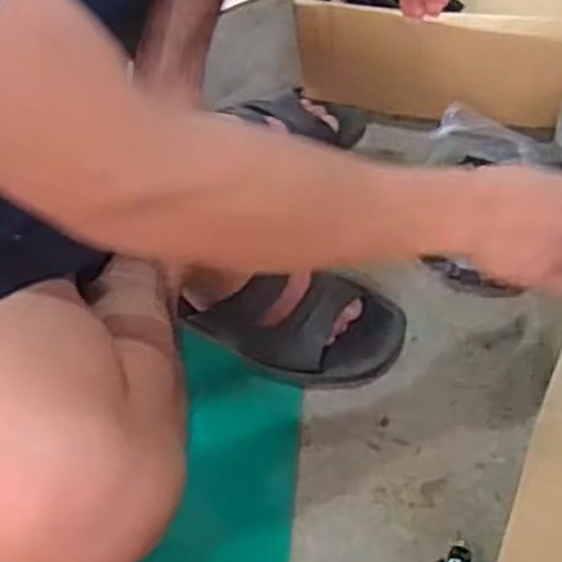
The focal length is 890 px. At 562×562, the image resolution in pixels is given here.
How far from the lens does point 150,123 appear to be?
45.7 centimetres

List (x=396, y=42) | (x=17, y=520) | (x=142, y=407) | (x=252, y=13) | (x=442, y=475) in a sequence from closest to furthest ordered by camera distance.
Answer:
(x=17, y=520), (x=142, y=407), (x=442, y=475), (x=396, y=42), (x=252, y=13)

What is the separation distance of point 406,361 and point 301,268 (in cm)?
34.9

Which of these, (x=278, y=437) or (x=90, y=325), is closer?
(x=90, y=325)

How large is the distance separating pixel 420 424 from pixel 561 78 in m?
0.391

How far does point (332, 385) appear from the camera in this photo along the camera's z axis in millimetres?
857

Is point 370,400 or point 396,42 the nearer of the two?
point 370,400

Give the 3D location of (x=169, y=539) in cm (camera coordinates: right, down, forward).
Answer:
(-9.5, 22.5, 80.7)

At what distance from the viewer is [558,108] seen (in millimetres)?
912

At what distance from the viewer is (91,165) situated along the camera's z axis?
45.6 cm

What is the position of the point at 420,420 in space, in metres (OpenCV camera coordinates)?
(0.131, 0.131, 0.831)

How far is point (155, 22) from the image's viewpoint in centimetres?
83.7

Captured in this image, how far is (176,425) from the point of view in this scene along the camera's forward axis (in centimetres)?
56.1

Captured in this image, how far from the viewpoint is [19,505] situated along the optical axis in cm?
44.7

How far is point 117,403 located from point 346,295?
0.398 metres

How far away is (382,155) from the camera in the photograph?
1.003m

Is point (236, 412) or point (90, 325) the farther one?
point (236, 412)

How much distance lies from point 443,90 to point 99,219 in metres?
0.580

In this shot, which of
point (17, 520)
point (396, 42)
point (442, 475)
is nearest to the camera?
point (17, 520)

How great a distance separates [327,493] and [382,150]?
396 mm

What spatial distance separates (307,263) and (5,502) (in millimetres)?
208

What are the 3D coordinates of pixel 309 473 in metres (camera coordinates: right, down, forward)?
(0.027, 0.175, 0.824)

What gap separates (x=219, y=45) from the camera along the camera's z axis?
1056mm
